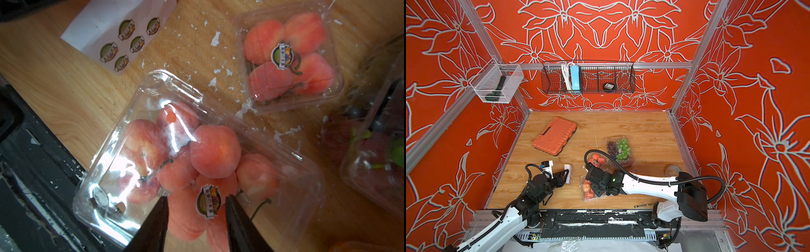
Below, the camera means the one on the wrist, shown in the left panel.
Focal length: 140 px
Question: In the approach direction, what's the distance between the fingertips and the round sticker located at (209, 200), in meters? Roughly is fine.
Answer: Around 0.01 meters

